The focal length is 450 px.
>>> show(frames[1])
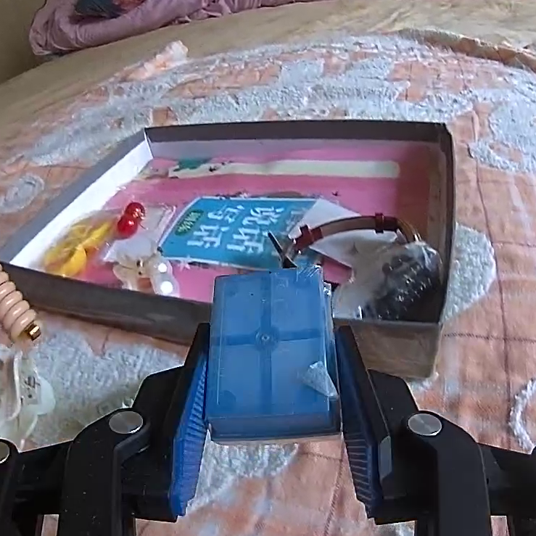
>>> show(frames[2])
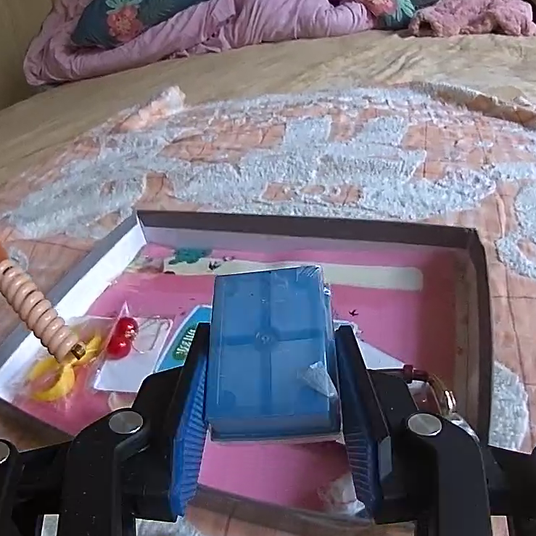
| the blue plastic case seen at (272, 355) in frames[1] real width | 3.0 cm |
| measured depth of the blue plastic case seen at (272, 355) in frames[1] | 10.1 cm |
